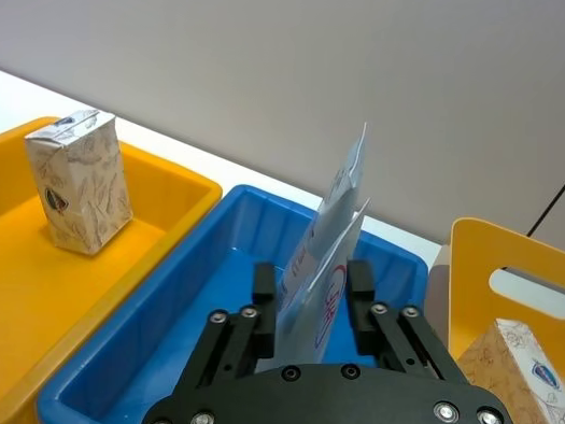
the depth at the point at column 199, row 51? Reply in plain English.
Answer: Close to 19.9 inches.
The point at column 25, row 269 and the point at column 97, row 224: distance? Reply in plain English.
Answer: I get 2.4 inches.
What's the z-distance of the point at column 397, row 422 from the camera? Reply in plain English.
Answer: Its depth is about 3.9 inches.
